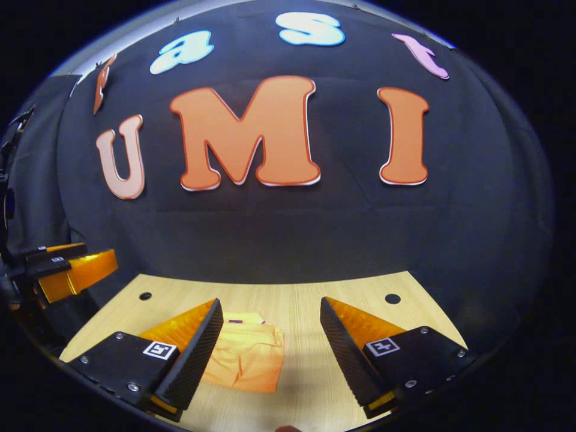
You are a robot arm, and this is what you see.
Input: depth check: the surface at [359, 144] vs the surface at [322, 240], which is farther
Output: Of the surface at [359, 144] and the surface at [322, 240], the one farther from the camera is the surface at [322, 240].
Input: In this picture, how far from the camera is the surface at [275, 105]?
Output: From where the picture was taken, the surface at [275, 105] is about 14.4 inches away.
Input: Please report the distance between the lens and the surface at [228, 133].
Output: The camera is separated from the surface at [228, 133] by 15.4 inches.
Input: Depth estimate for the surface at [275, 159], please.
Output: From the lens, the surface at [275, 159] is about 16.6 inches away.
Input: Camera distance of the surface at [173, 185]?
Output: Relative to the camera, the surface at [173, 185] sits at a depth of 17.5 inches.
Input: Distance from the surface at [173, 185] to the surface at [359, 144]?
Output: Taking depth into account, the surface at [359, 144] and the surface at [173, 185] are 19.1 inches apart.
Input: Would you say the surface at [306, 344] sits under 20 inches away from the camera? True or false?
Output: True
